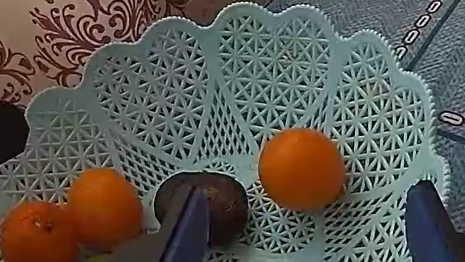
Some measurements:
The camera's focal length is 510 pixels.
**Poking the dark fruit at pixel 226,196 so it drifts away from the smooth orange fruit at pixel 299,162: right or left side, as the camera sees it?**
right

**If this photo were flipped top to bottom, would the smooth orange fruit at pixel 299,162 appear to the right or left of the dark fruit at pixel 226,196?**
right

